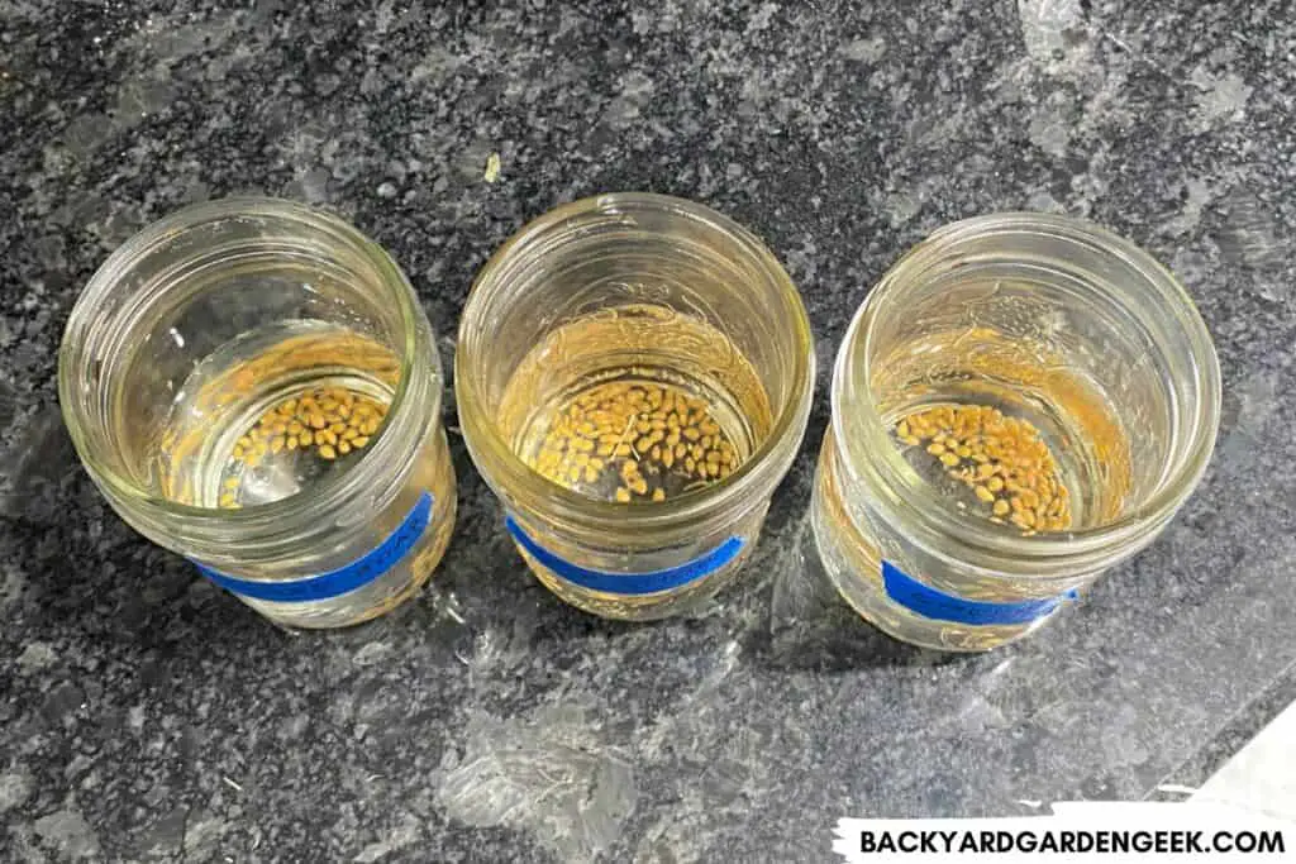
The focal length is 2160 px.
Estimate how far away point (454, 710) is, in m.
0.568
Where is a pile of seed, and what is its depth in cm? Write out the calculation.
Position in the image: (637, 442)
Opposite edges: (546, 439), (733, 444)
Span in the image = sqrt((733 - 546)**2 + (444 - 439)**2) = 187 px
Real span ~ 5.0 cm
Distance from the camera = focal length * real span / span in the image = 2160 * 5.0 / 187 = 57.8 cm
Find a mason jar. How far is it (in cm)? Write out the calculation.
Position in the image: (1014, 424)
Opposite edges: (873, 623), (1134, 249)
Span in the image = sqrt((1134 - 873)**2 + (623 - 249)**2) = 456 px
Real span ~ 11.5 cm
Distance from the camera = focal length * real span / span in the image = 2160 * 11.5 / 456 = 54.5 cm
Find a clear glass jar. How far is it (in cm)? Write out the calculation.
Position in the image: (265, 409)
Opposite edges: (144, 229), (400, 598)
Span in the image = sqrt((400 - 144)**2 + (598 - 229)**2) = 449 px
Real span ~ 11.4 cm
Distance from the camera = focal length * real span / span in the image = 2160 * 11.4 / 449 = 54.8 cm
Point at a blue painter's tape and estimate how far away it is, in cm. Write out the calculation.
Position in the image: (627, 578)
Opposite edges: (515, 539), (735, 557)
Span in the image = sqrt((735 - 515)**2 + (557 - 539)**2) = 221 px
Real span ~ 5.5 cm
Distance from the camera = focal length * real span / span in the image = 2160 * 5.5 / 221 = 53.8 cm
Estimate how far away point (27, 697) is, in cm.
56.7
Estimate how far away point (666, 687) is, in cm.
57.0
